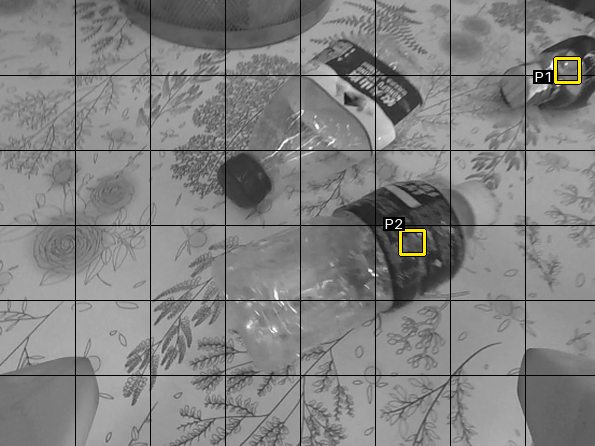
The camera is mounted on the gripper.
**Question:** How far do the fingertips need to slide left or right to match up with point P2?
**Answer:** 52 millimeters right

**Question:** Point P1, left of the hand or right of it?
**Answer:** right

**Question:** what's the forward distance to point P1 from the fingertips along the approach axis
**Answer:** around 260 millimeters

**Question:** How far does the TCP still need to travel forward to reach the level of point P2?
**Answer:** around 103 millimeters

